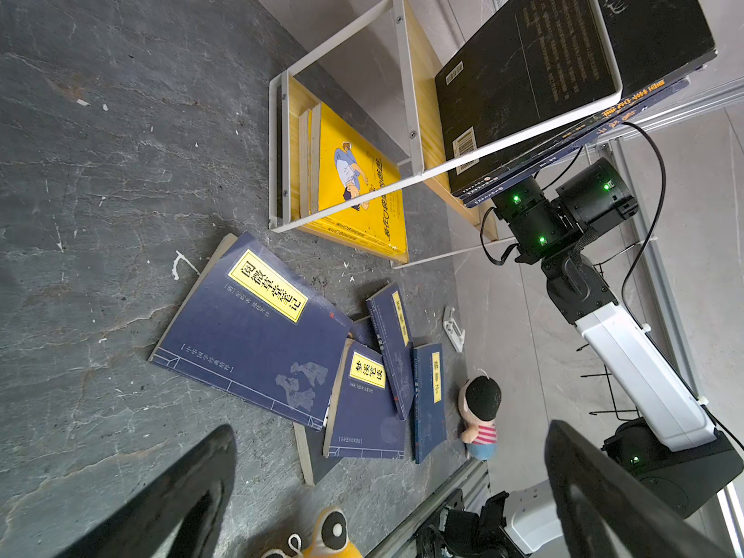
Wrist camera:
If the arm slides the black book located at (660, 36) to the left in the image, does that move it toward or away from the navy book located at (255, 335)?
Answer:
toward
After rotating this photo by 360 degrees, is the black book located at (660, 36) to the right or left of the navy book located at (255, 335)?
Answer:
right
